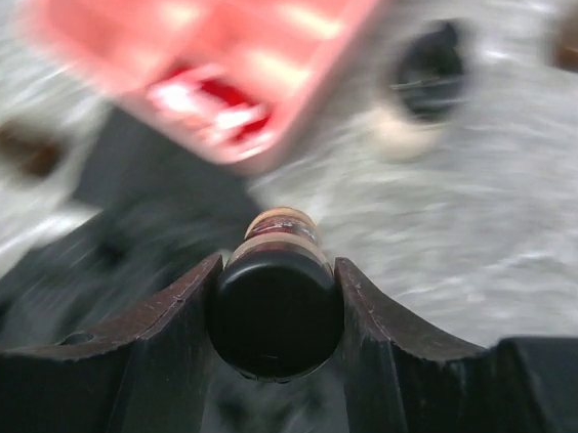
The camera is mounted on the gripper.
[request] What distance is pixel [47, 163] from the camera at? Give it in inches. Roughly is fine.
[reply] ~15 in
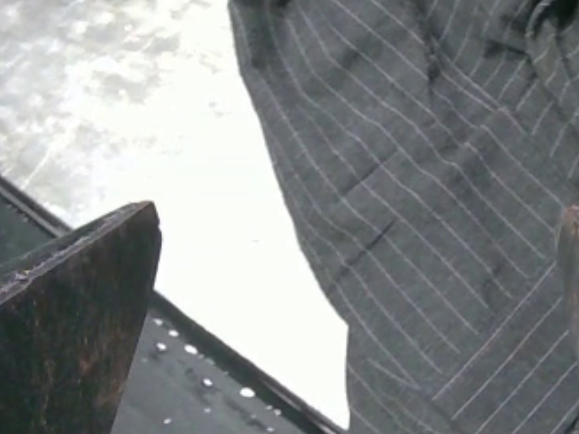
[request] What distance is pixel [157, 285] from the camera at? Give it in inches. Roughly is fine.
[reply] ~15 in
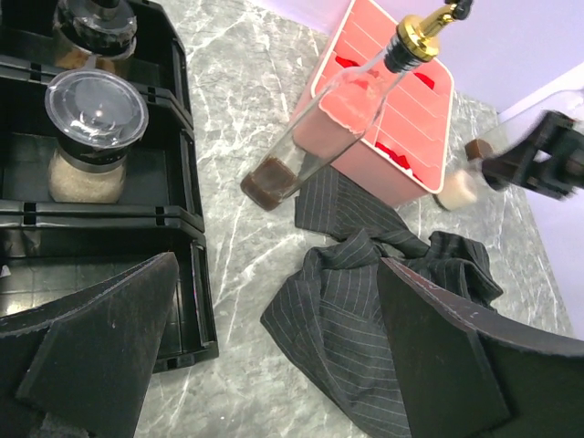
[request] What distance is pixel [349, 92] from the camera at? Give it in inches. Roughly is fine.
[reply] ~11 in
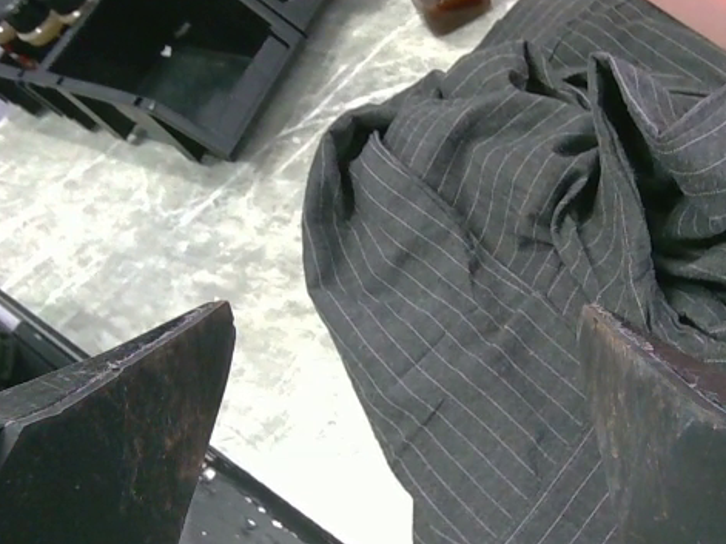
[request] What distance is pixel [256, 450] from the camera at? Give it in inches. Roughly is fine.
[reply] ~15 in
